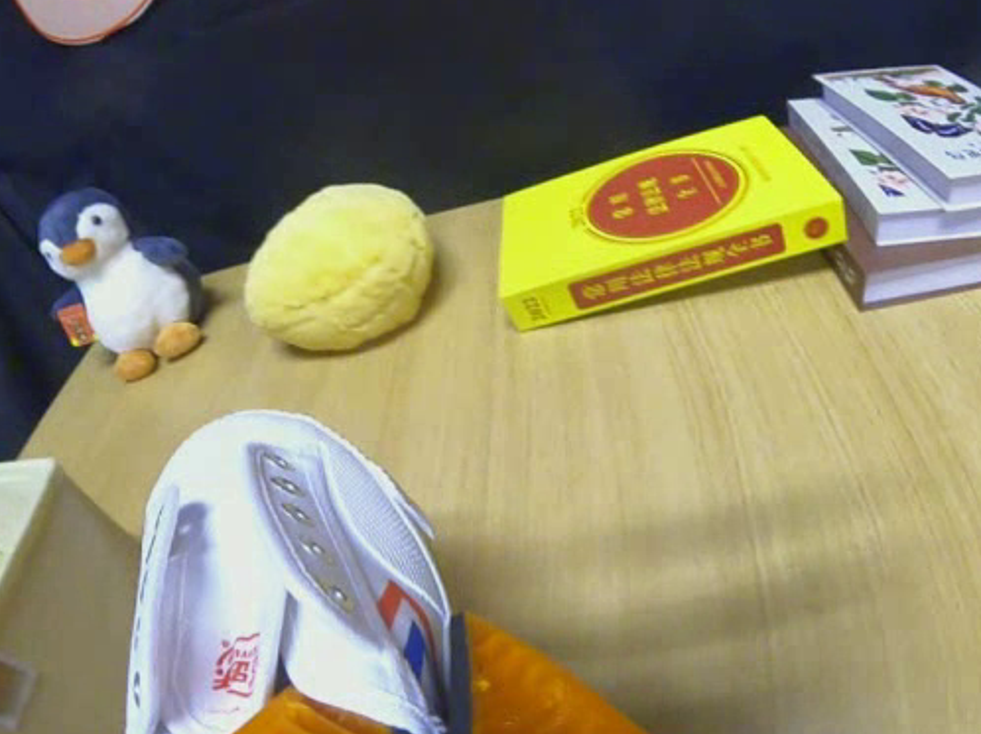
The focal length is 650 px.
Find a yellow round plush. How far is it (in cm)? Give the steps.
Location: (339, 268)
Opposite edges: (249, 268), (434, 268)
Span in the image = 434 - 249 = 185 px
True span ≈ 15.0 cm
Distance from the camera = focal length · true span / span in the image = 650 · 15.0 / 185 = 52.7 cm
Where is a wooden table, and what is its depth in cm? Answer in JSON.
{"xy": [824, 548], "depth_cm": 27.1}
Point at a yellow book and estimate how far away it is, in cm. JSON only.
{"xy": [666, 221], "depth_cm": 44.5}
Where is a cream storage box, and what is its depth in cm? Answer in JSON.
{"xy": [16, 626], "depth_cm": 20.6}
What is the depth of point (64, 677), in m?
0.220
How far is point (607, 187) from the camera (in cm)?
51.8
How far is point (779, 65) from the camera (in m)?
0.537
